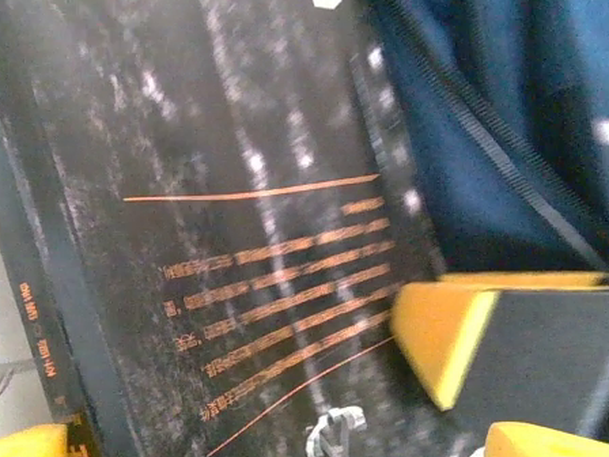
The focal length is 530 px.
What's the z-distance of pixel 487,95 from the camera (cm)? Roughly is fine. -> ~21 centimeters.
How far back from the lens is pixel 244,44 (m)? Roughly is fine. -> ~0.16 meters.
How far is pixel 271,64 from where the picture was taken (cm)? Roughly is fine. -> ~16 centimeters.
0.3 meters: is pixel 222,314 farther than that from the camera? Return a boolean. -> False
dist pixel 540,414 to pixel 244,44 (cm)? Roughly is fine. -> ~13 centimeters.
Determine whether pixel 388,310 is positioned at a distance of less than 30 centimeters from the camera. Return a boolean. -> True
